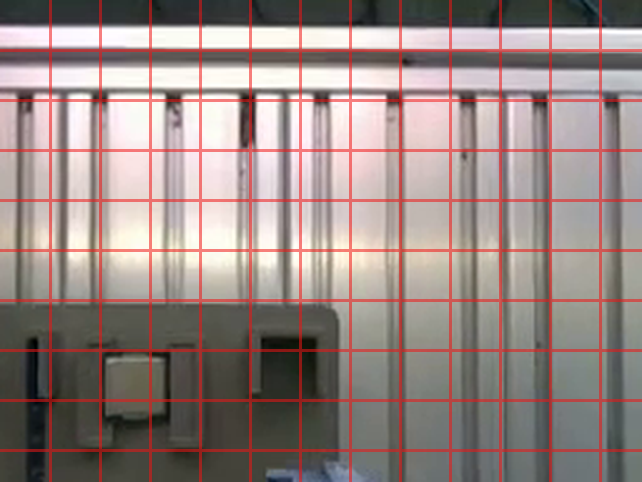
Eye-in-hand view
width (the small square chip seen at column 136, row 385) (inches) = 1.3
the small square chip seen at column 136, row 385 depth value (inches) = 20.4
